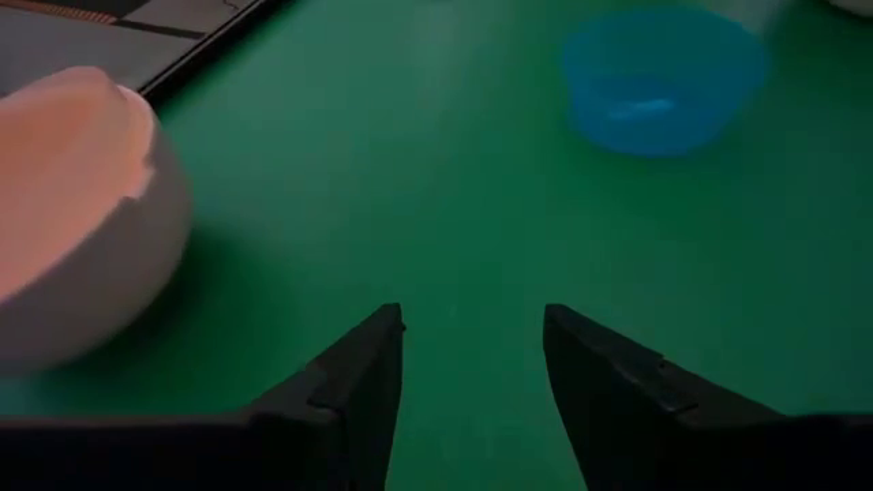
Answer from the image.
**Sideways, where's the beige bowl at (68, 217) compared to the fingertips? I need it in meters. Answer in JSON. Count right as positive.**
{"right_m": -0.188}

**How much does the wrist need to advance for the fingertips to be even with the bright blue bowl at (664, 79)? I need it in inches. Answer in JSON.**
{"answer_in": 10.1}

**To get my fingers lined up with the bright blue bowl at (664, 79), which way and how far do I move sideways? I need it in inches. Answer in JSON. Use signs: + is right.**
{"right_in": 6.2}

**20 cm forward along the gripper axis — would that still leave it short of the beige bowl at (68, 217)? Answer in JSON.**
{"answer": false}

